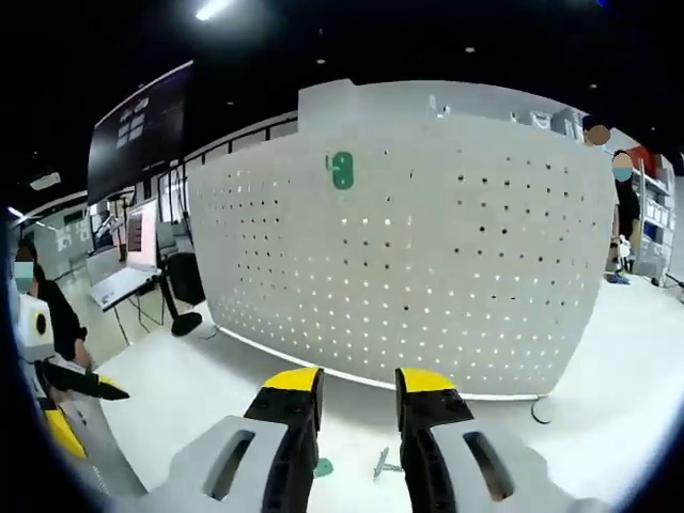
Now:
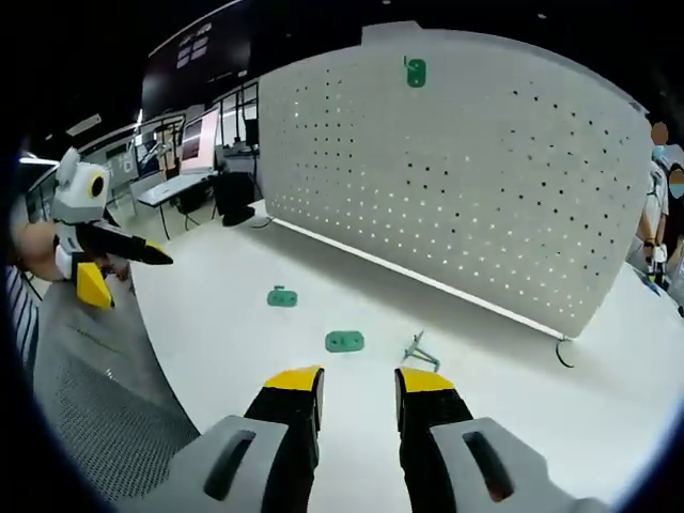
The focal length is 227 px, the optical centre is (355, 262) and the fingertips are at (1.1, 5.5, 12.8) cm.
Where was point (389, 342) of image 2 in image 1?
[356, 462]
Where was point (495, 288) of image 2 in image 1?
[460, 370]
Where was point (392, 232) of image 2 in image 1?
[339, 333]
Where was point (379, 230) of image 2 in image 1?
[325, 332]
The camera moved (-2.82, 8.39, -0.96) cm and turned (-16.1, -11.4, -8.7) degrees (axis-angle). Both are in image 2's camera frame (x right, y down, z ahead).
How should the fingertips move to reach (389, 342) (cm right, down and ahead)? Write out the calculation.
Match in image 1: (356, 462)
Lens distortion: too large to triangulate
Estimated depth ≈ 25.9 cm
Right of the camera ≈ 4.1 cm
Down from the camera ≈ 9.6 cm
From the fingertips = (right, down, depth) − fingertips = (4.1, 9.6, 25.9) − (1.1, 5.5, 12.8) = (3.0, 4.1, 13.1) cm
Would the fingertips close on that exact spot? no
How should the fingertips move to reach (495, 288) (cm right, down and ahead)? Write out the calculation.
Match in image 1: (460, 370)
Lens distortion: too large to triangulate
Estimated depth ≈ 28.7 cm
Right of the camera ≈ 20.6 cm
Down from the camera ≈ 3.8 cm
From the fingertips = (right, down, depth) − fingertips = (20.6, 3.8, 28.7) − (1.1, 5.5, 12.8) = (19.5, -1.7, 15.9) cm
Would the fingertips close on that exact spot? no
